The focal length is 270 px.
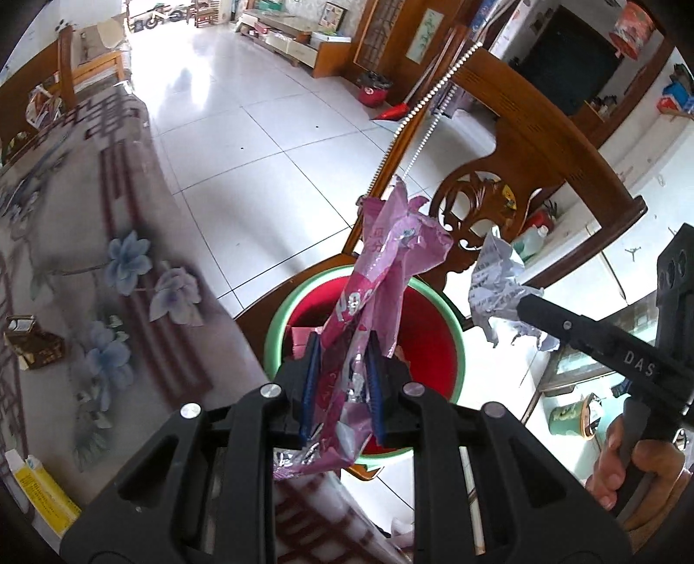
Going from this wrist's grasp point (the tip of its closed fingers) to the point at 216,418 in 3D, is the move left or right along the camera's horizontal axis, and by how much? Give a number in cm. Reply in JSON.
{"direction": "left", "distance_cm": 4.0}

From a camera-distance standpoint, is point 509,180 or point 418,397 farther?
point 509,180

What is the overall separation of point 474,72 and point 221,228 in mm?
1048

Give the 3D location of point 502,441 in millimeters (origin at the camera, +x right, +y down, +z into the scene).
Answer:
(40, 44, 49)

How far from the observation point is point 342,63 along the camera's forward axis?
73.22 inches

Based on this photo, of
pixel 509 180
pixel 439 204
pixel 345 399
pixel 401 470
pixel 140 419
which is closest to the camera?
pixel 345 399

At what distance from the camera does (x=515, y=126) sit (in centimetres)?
29.4

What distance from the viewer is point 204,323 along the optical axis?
0.622 ft

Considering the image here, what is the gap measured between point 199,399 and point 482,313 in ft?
0.697

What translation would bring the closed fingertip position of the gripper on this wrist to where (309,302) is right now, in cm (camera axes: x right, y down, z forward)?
(-4.3, 0.2, 18.7)

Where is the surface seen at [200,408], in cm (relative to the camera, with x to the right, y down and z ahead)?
(-4.3, 4.1, 6.3)

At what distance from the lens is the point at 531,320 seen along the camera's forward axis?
0.136 m

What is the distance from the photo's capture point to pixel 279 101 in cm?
157.3

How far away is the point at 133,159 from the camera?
0.232m

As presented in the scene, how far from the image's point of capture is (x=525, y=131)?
28.8 centimetres

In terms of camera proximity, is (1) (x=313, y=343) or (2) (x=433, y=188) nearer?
(1) (x=313, y=343)

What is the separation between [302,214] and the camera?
1182 mm

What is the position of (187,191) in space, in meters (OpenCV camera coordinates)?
(-0.749, -0.385, 1.069)

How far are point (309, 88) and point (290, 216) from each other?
4.397ft

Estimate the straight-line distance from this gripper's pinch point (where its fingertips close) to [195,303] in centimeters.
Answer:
14.0

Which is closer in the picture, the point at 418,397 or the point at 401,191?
the point at 418,397

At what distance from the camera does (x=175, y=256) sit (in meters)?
0.206

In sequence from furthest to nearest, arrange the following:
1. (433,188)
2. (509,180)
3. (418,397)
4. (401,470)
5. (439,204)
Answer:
1. (433,188)
2. (401,470)
3. (439,204)
4. (509,180)
5. (418,397)

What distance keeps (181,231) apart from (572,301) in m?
1.579

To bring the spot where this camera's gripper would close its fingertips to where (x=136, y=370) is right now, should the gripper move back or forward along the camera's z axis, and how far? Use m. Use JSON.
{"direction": "forward", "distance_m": 0.021}

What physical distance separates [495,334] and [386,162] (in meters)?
0.377

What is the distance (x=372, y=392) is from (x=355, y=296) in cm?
3.9
